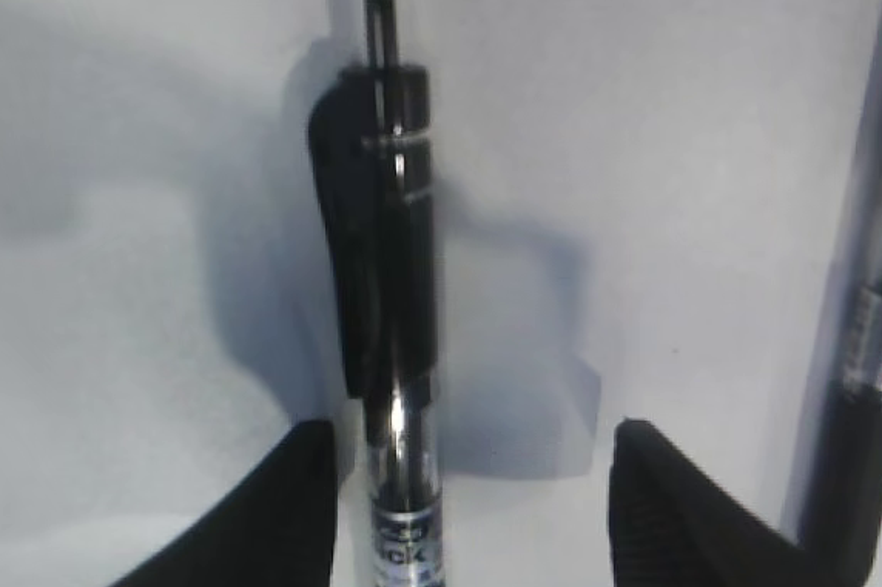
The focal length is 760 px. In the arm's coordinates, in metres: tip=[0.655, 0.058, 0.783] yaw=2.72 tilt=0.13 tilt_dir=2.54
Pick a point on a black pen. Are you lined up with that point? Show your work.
Black pen: at (393, 379)
Spot straight below the gripper: (468, 449)
Error right in the picture ≈ -0.013 m
Error up in the picture ≈ 0.019 m
Picture right, in the arm's axes = (cos(yaw), sin(yaw)) = (cos(2.72), sin(2.72)) = (-0.912, 0.409)
Picture up, in the arm's axes = (-sin(yaw), cos(yaw)) = (-0.409, -0.912)
Move = error right × picture right + error up × picture up = -0.013 × (-0.912, 0.409) + 0.019 × (-0.409, -0.912) = (0.004, -0.023) m
Goal = tip + move = (0.655, 0.058) + (0.004, -0.023) = (0.659, 0.035) m
Distance to move = √(0.004² + (-0.023)²) = 0.023 m
Lined up (within 0.02 m)? 0.023 ≥ 0.02, so no
